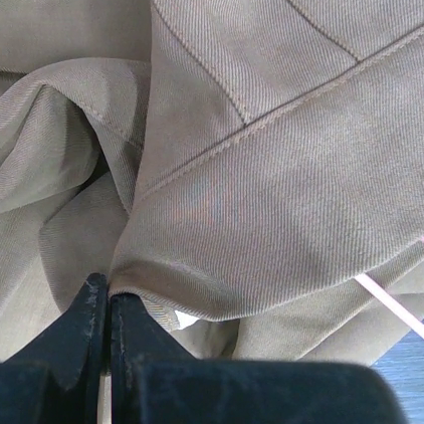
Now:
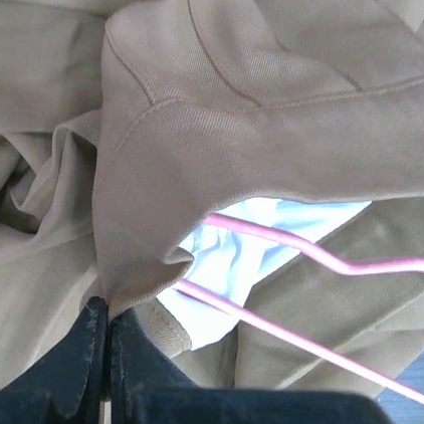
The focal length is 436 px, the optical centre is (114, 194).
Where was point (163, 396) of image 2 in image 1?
on the gripper
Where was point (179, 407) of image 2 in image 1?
on the gripper
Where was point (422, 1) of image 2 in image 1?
out of view
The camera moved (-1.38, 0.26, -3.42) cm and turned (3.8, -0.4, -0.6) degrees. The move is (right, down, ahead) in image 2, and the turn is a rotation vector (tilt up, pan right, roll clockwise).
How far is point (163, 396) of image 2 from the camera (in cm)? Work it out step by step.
In image 1: it moves with the camera, so can't triangulate
Depth ≈ 3.4 cm
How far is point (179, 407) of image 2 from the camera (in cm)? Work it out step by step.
In image 1: it moves with the camera, so can't triangulate
Depth ≈ 3.4 cm
